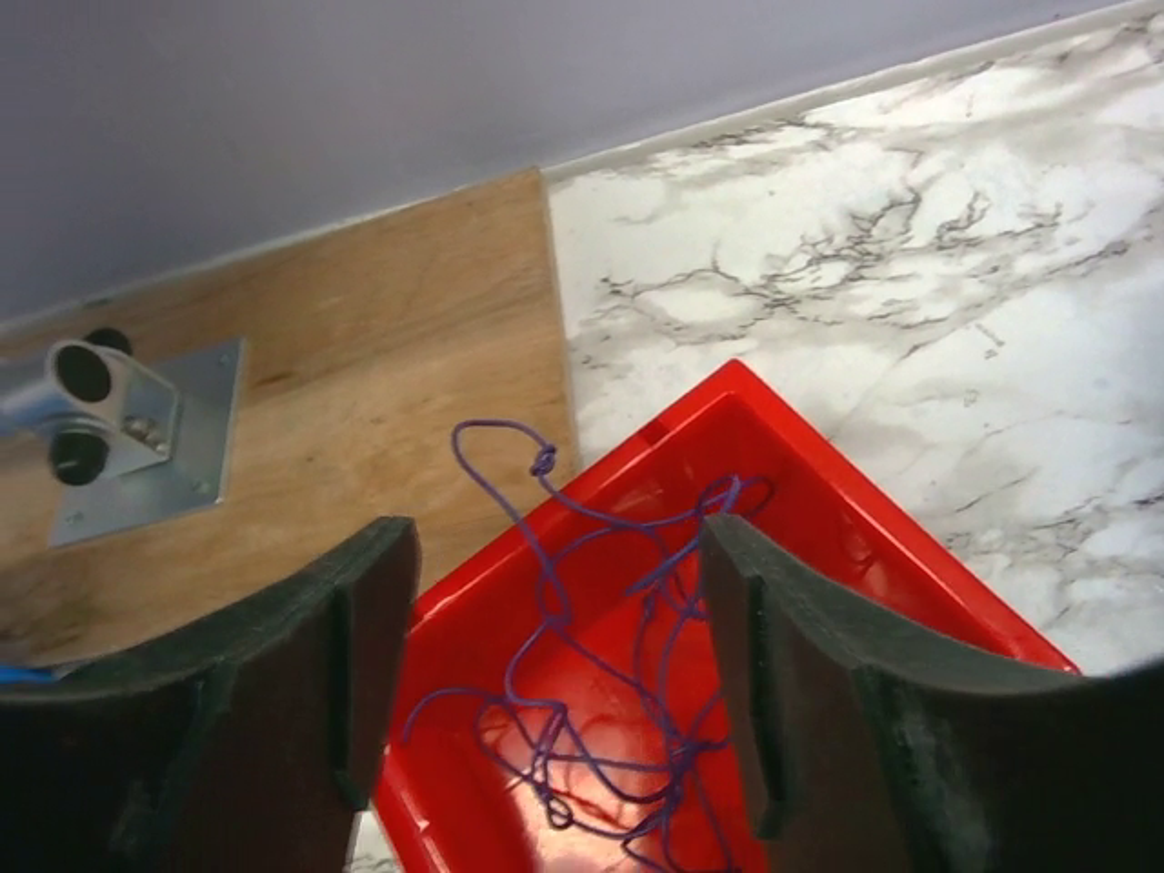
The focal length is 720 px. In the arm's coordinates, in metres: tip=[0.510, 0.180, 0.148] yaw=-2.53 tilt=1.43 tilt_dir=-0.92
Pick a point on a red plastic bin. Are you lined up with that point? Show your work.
Red plastic bin: at (455, 813)
Spot straight below the gripper: (671, 674)
Offset right in the image ≈ -0.067 m
Offset up in the image ≈ -0.043 m
Image right, in the arm's axes = (cos(yaw), sin(yaw)) = (cos(-2.53), sin(-2.53)) = (-0.819, -0.574)
Image up, in the arm's axes = (-sin(yaw), cos(yaw)) = (0.574, -0.819)
Move = offset right * image right + offset up * image up = -0.067 * (-0.819, -0.574) + (-0.043) * (0.574, -0.819) = (0.030, 0.074) m
New position = tip + move = (0.510, 0.180) + (0.030, 0.074) = (0.540, 0.254) m
Length of the move = sqrt(0.030^2 + 0.074^2) = 0.080 m
Lined up (within 0.02 m)? 0.080 >= 0.02, so no
